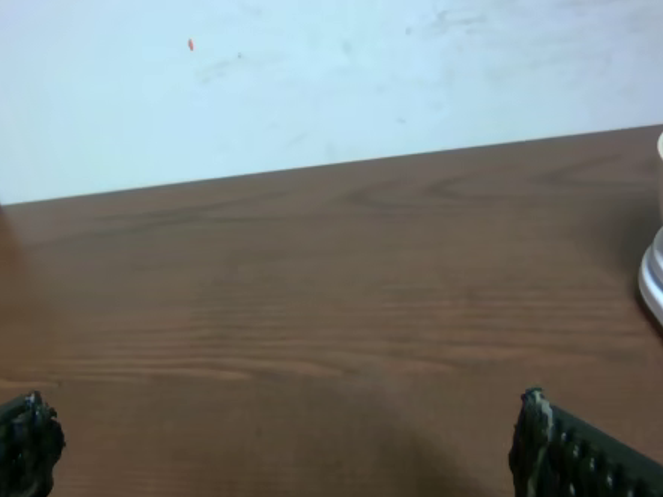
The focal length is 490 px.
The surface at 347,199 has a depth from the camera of 52.7 cm.
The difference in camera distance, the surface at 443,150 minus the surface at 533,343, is 28.2 cm.
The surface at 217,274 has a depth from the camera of 43.7 cm.
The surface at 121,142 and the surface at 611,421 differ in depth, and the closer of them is the surface at 611,421.
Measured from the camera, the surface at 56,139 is 60.7 cm away.
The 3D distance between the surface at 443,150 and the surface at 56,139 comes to 49.5 cm.
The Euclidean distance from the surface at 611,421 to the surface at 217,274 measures 31.2 cm.
